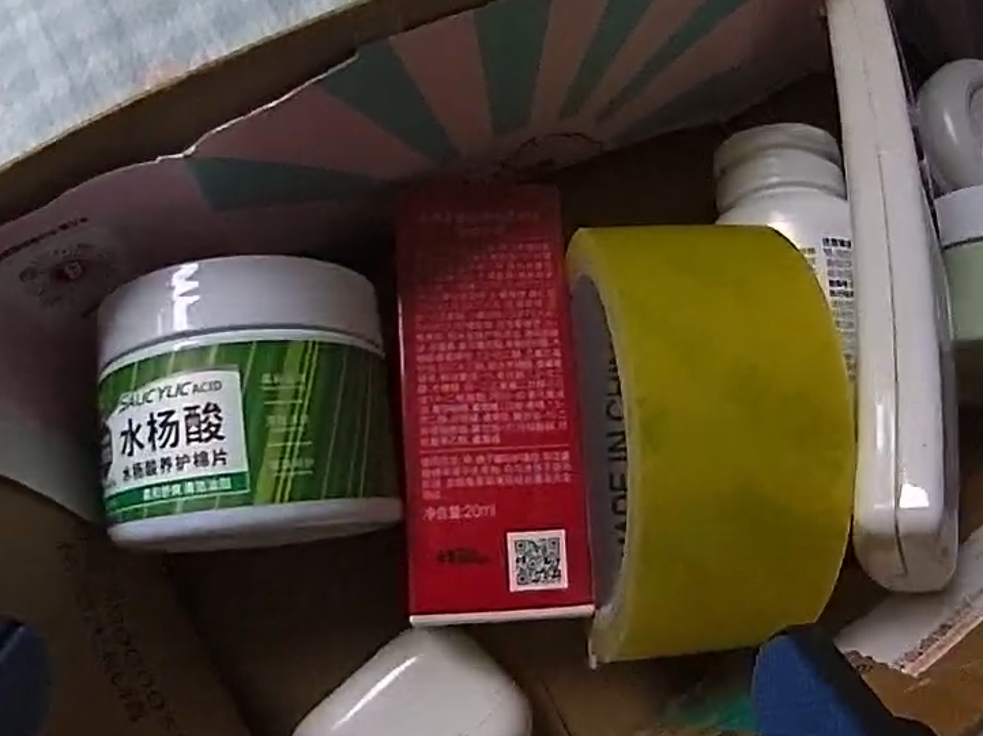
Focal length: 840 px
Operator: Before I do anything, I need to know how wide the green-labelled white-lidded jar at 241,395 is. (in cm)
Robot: 6.3 cm
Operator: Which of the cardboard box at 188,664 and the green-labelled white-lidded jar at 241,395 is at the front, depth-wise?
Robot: the green-labelled white-lidded jar
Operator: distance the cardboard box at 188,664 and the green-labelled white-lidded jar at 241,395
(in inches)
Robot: 2.9 in
